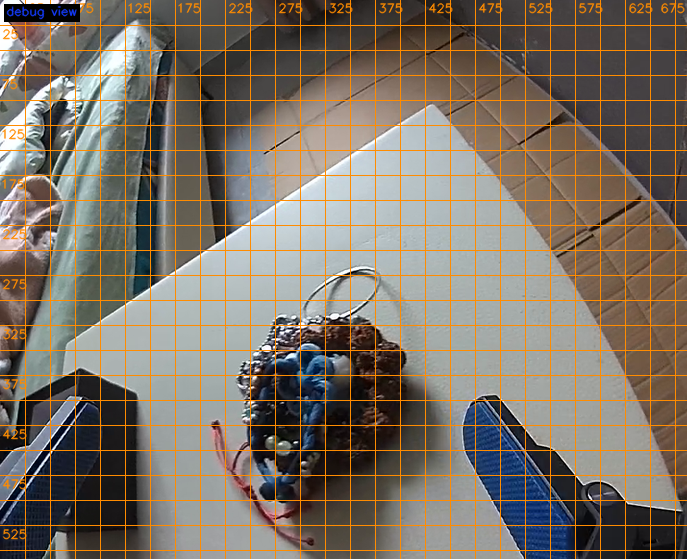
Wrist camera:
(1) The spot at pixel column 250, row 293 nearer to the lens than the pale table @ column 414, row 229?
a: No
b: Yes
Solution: a
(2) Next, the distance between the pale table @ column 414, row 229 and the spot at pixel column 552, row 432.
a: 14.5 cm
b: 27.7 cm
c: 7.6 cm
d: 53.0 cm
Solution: a
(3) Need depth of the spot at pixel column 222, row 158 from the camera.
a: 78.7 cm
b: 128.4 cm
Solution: b
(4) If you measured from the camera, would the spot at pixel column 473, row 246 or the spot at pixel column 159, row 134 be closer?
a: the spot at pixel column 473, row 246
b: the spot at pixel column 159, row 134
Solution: a
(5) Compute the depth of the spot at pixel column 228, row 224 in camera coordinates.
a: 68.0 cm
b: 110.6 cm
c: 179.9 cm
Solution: b
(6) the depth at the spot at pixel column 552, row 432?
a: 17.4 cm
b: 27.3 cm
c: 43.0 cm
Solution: a
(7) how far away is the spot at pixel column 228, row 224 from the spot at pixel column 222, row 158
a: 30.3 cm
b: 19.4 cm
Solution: a
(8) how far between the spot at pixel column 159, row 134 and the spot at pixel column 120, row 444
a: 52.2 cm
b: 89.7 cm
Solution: b
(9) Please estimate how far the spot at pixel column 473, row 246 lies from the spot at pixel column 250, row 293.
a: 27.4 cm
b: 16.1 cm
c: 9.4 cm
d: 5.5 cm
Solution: b
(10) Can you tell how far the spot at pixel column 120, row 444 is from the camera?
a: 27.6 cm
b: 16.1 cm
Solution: a
